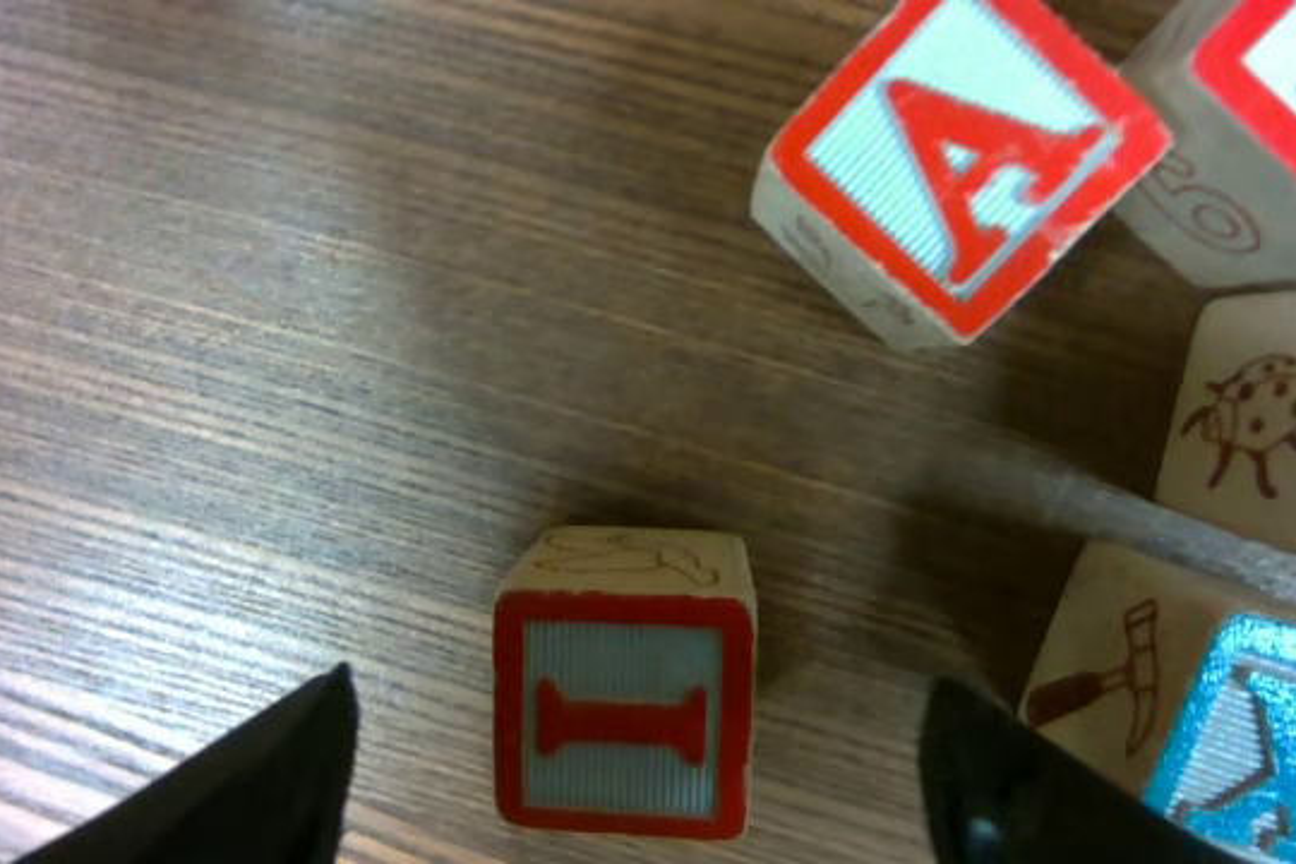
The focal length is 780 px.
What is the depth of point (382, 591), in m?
0.120
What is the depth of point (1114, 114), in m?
0.076
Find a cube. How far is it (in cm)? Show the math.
Pixel: (973, 135)
Opposite edges: (848, 59), (1051, 263)
Size in the image = √((1051 - 848)² + (263 - 59)²) = 288 px
Actual size ≈ 2.9 cm
Depth = focal length × actual size / size in the image = 780 × 2.9 / 288 = 7.9 cm
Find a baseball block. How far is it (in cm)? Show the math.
Pixel: (627, 608)
Opposite edges: (495, 684), (752, 684)
Size in the image = 752 - 495 = 257 px
Actual size ≈ 2.8 cm
Depth = focal length × actual size / size in the image = 780 × 2.8 / 257 = 8.5 cm
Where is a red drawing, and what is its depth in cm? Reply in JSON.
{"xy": [1256, 416], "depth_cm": 9.1}
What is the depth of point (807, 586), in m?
0.114
